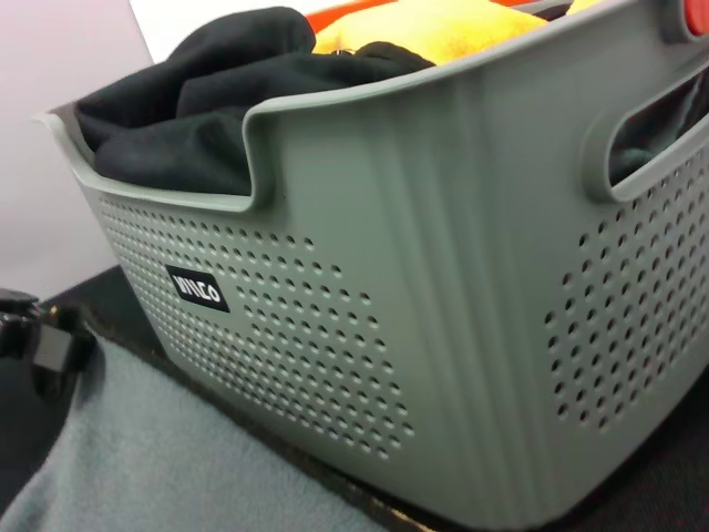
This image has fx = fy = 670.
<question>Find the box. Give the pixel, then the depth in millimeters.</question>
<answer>(443, 278), 216 millimetres</answer>
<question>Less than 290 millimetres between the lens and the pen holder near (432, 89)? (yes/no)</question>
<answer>Not in the image.</answer>
